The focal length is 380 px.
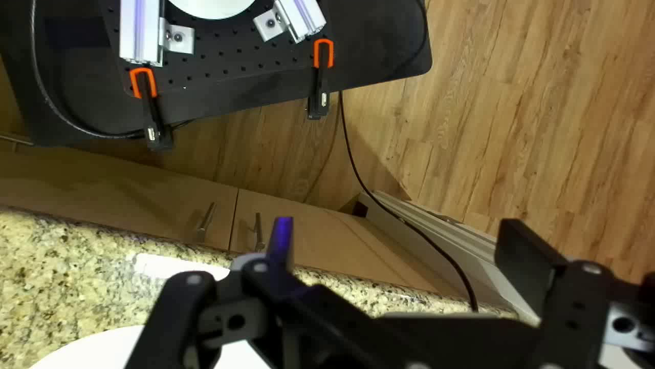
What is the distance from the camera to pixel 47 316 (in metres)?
0.439

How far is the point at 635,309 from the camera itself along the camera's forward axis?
0.111 metres

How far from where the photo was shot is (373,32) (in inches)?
21.97

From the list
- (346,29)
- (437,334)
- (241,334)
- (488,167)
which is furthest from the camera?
(488,167)

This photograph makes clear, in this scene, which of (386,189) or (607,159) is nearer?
(386,189)

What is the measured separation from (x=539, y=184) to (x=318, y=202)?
2.903ft

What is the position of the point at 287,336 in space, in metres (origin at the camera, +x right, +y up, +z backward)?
(-0.010, -0.039, -0.097)

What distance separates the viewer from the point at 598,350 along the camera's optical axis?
0.075 metres

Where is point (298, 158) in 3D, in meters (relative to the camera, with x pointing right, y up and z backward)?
(-0.101, 0.095, -1.286)

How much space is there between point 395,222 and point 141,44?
0.777 m

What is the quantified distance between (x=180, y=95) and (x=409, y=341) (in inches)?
20.00

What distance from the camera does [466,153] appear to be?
1.401 metres

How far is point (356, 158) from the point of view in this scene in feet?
4.357

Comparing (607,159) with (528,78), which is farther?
(607,159)

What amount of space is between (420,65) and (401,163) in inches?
31.28

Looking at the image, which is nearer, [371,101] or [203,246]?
[203,246]

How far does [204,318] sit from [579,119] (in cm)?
173.3

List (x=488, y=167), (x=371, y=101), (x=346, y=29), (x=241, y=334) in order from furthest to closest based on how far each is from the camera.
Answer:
1. (x=488, y=167)
2. (x=371, y=101)
3. (x=346, y=29)
4. (x=241, y=334)

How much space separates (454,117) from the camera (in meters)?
1.369

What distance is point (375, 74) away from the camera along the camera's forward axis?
56.5cm

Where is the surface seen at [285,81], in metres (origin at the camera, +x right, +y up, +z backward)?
(-0.060, 0.150, -0.535)

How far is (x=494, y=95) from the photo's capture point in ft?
4.545

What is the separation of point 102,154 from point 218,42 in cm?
86.9
